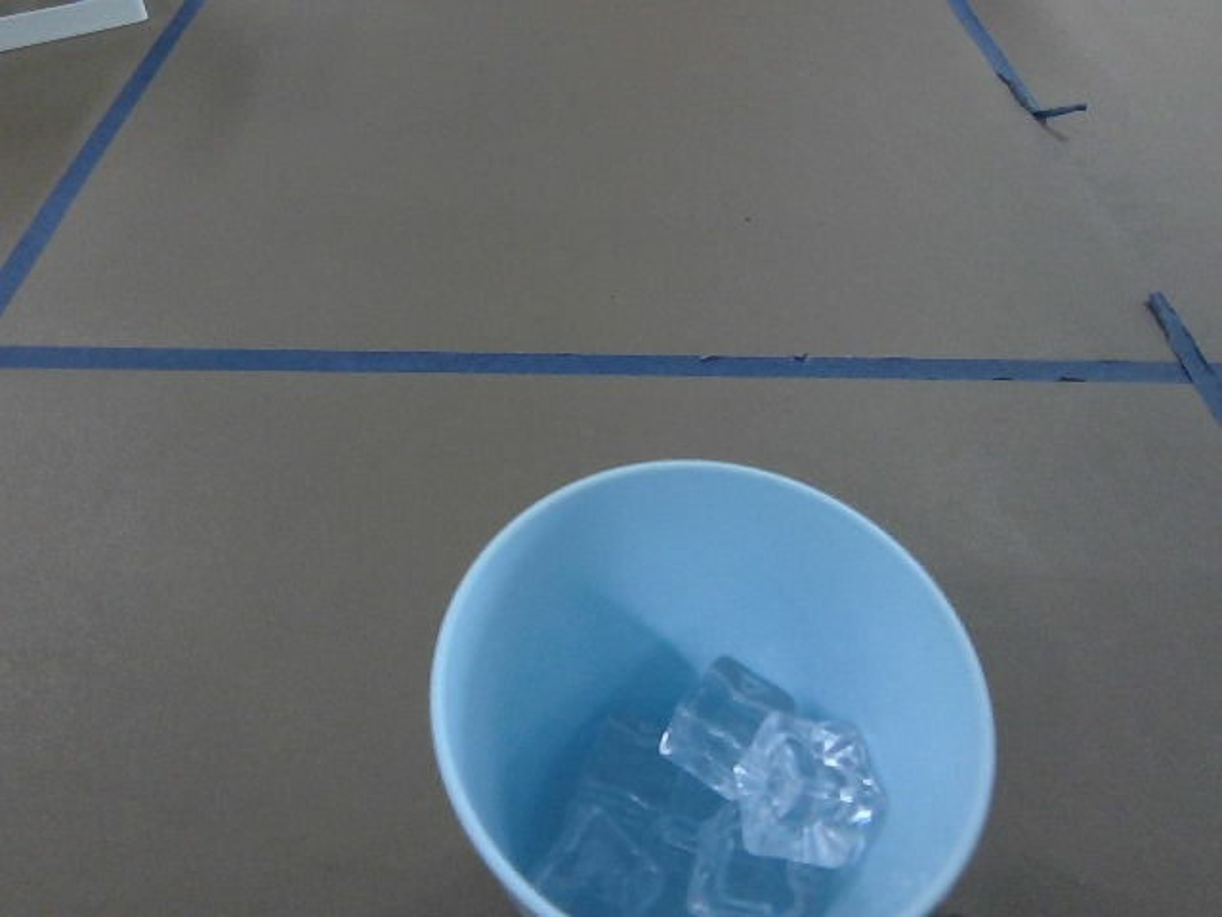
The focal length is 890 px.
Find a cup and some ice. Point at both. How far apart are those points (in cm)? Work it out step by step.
Cup: at (655, 568), depth ≈ 16.3 cm
Ice: at (715, 721), depth ≈ 16.6 cm
Difference in the image plane ≈ 3.1 cm
Depth difference = 16.6 - 16.3 = 0.3 cm
Distance = √(difference in the image plane² + depth difference²) = √(3.1² + 0.3²) = 3.1 cm
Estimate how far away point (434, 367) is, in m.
0.281
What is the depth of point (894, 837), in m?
0.139
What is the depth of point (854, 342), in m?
0.298
